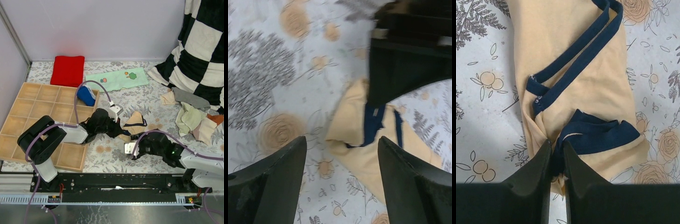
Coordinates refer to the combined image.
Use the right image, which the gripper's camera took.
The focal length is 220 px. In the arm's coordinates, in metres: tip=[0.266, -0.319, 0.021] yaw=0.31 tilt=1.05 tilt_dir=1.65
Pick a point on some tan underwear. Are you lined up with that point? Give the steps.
Tan underwear: pixel (573, 60)
Spot straight below the gripper: (558, 144)
Offset right in the image ≈ 0.008 m
Offset up in the image ≈ 0.059 m
Image right, in the arm's axes = (cos(yaw), sin(yaw)) = (cos(0.31), sin(0.31)) = (0.952, 0.305)
Image up, in the arm's axes = (-sin(yaw), cos(yaw)) = (-0.305, 0.952)
Move = offset right * image right + offset up * image up = 0.008 * (0.952, 0.305) + 0.059 * (-0.305, 0.952) = (-0.010, 0.059) m
New position = tip + move = (0.266, -0.319) + (-0.010, 0.059) = (0.256, -0.260) m
Length of the move = sqrt((-0.010)^2 + 0.059^2) = 0.060 m
Lined up (within 0.02 m)? 0.060 >= 0.02, so no
